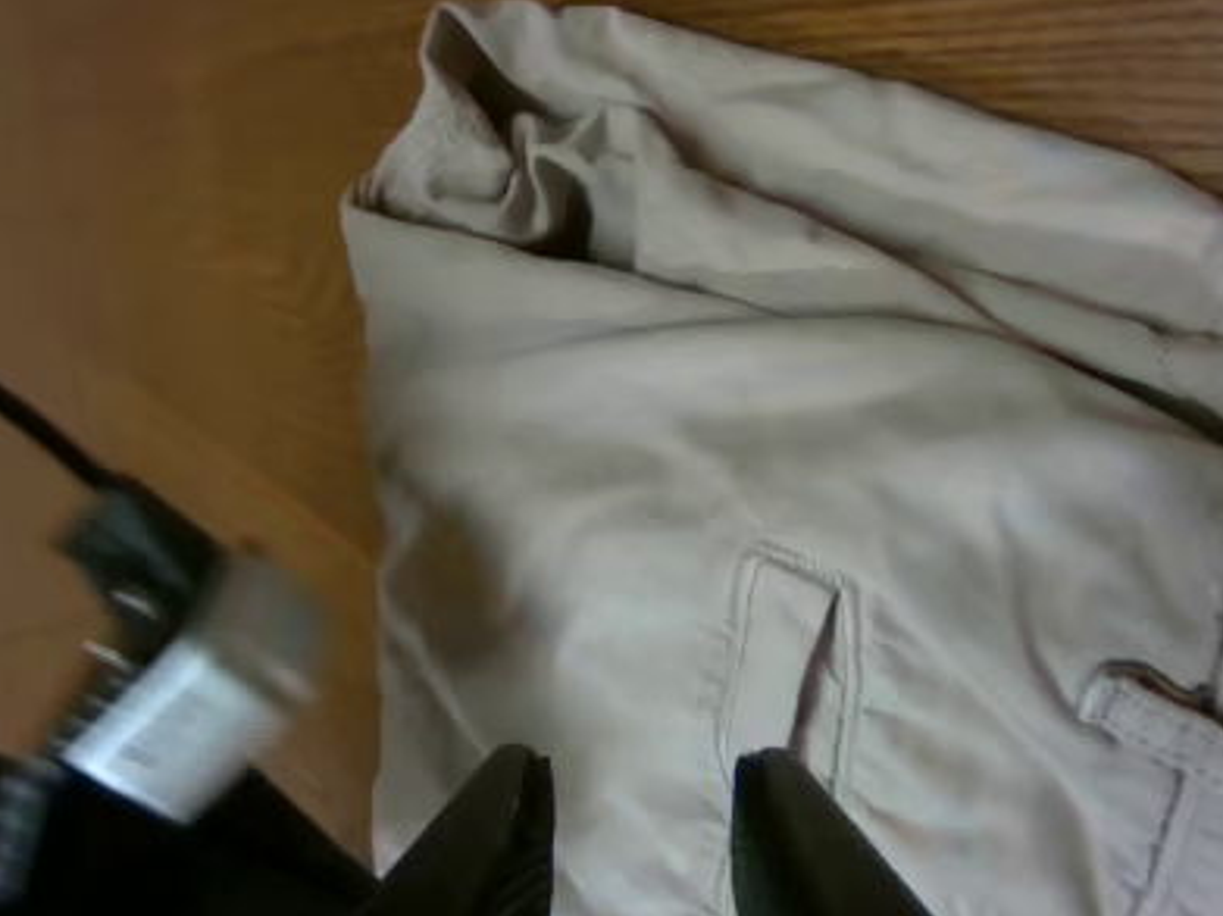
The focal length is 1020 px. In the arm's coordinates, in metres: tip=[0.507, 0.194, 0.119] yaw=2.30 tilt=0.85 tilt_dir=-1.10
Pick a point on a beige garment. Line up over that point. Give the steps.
Beige garment: pixel (902, 442)
Spot straight below the gripper: (1095, 560)
Gap right in the image ≈ -0.034 m
Gap up in the image ≈ 0.013 m
Image right, in the arm's axes = (cos(yaw), sin(yaw)) = (cos(2.30), sin(2.30)) = (-0.666, 0.746)
Image up, in the arm's axes = (-sin(yaw), cos(yaw)) = (-0.746, -0.666)
Move = gap right × image right + gap up × image up = -0.034 × (-0.666, 0.746) + 0.013 × (-0.746, -0.666) = (0.013, -0.034) m
Target = tip + move = (0.507, 0.194) + (0.013, -0.034) = (0.520, 0.160) m
Distance to move = √(0.013² + (-0.034)²) = 0.036 m
Lined up before moving (within 0.02 m)? 0.036 ≥ 0.02, so no
